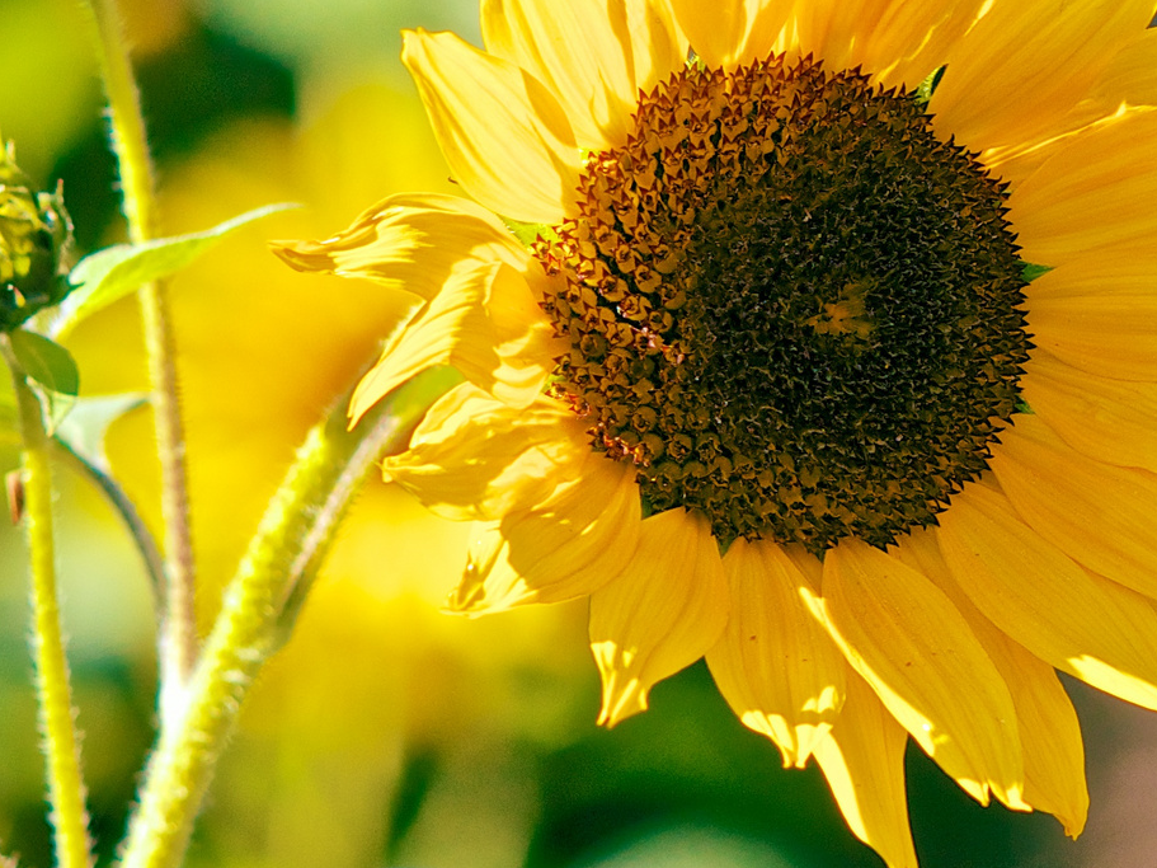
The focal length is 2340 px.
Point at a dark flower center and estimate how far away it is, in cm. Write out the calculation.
Pixel: (789, 305)
Edges: (638, 109), (946, 501)
Apparent size = sqrt((946 - 638)^2 + (501 - 109)^2) = 499 px
True size ≈ 6.3 cm
Depth = focal length * true size / apparent size = 2340 * 6.3 / 499 = 29.5 cm
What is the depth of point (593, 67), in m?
0.289
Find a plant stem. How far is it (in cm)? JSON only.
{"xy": [142, 223], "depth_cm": 28.2}
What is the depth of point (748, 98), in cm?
29.7
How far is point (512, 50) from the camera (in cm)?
28.4
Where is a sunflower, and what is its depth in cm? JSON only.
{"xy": [852, 295], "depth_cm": 30.3}
